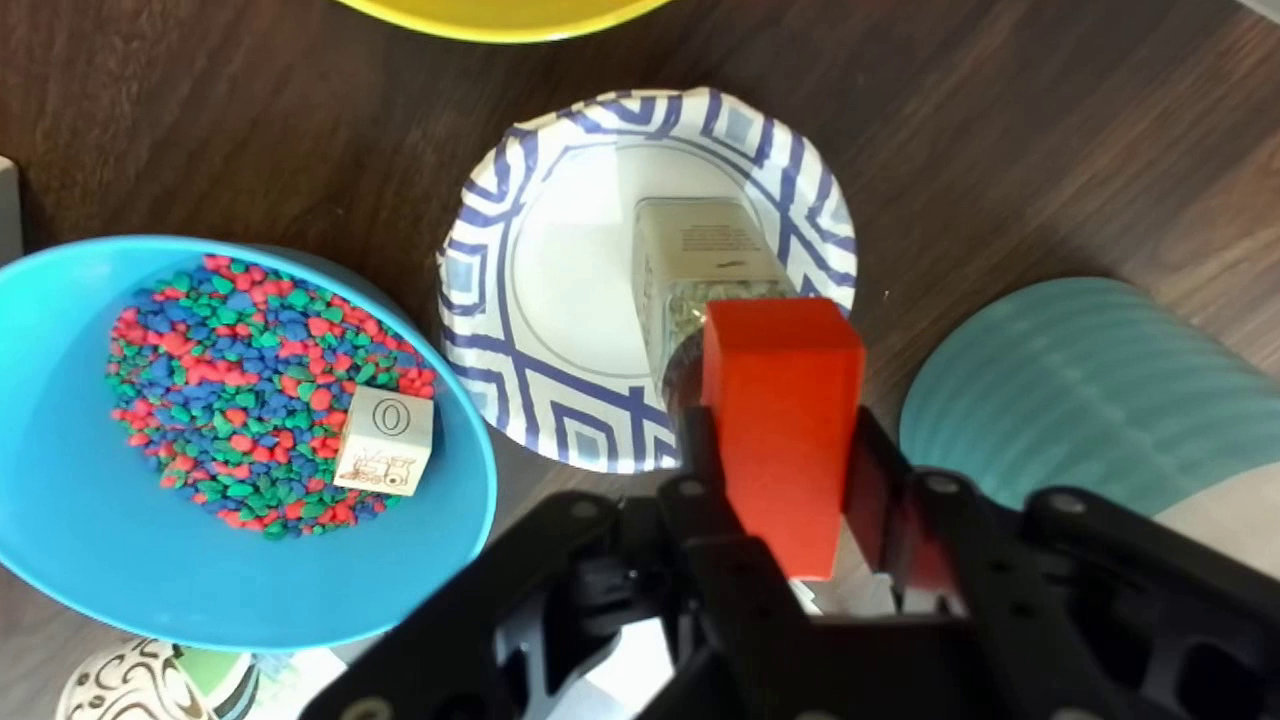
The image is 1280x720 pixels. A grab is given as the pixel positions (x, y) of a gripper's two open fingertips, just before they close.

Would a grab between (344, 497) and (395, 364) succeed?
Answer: Yes

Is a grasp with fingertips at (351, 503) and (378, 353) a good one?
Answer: Yes

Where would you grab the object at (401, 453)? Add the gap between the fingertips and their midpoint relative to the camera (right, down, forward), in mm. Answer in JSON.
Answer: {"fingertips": [[389, 505], [398, 363]], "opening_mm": 68, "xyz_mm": [-102, 29, 297]}

